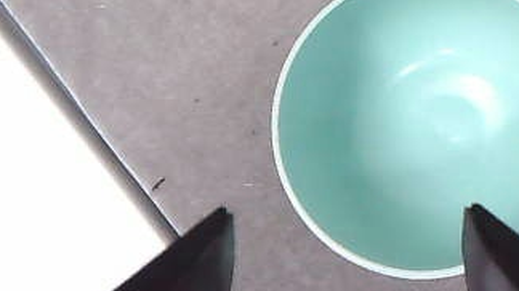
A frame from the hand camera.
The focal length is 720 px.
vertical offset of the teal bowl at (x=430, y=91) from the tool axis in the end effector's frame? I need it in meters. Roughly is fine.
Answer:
0.06 m down.
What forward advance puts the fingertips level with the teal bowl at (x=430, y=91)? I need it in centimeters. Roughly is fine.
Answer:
20 cm.
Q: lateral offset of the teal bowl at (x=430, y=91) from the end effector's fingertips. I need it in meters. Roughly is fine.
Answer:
0.04 m to the right.
